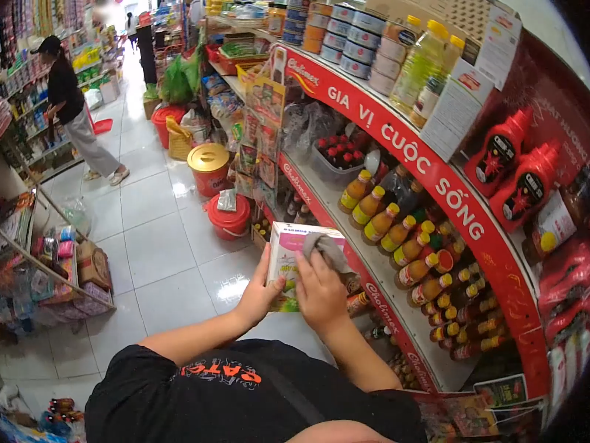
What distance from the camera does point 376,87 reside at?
0.405 metres

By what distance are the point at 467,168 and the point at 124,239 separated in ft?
6.469

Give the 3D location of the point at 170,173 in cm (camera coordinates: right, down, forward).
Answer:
(-115.9, -44.1, 185.5)

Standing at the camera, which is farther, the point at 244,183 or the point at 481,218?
the point at 244,183

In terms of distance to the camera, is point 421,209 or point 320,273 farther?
point 421,209

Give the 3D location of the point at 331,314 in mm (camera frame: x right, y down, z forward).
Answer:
(56, 139, 317)

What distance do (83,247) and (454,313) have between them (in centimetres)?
183.1

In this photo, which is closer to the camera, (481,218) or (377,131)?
(481,218)

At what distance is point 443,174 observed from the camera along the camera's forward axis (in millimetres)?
319

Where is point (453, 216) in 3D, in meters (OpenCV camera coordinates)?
(0.280, -0.006, 0.326)

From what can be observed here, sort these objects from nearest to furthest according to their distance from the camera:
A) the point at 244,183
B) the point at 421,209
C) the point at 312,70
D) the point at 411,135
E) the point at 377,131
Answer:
1. the point at 411,135
2. the point at 377,131
3. the point at 312,70
4. the point at 421,209
5. the point at 244,183

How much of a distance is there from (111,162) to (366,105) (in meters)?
2.282

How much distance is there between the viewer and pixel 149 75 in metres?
2.122

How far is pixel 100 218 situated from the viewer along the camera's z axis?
1427 mm

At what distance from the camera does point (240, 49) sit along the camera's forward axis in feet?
3.792

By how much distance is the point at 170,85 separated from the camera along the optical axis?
1728 mm

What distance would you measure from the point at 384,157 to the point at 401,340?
540 millimetres

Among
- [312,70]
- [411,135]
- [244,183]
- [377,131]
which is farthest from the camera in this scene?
[244,183]

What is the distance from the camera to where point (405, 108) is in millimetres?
379

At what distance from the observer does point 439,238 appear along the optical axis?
536 mm

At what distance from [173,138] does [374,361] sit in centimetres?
220.6

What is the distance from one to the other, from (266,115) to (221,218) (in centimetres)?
82.7

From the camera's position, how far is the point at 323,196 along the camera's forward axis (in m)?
0.715
